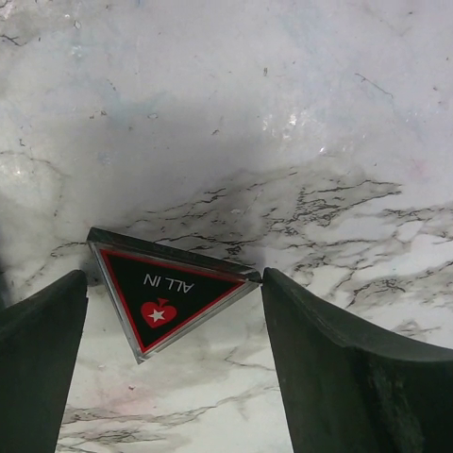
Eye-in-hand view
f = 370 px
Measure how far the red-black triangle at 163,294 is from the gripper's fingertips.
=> About 8 millimetres
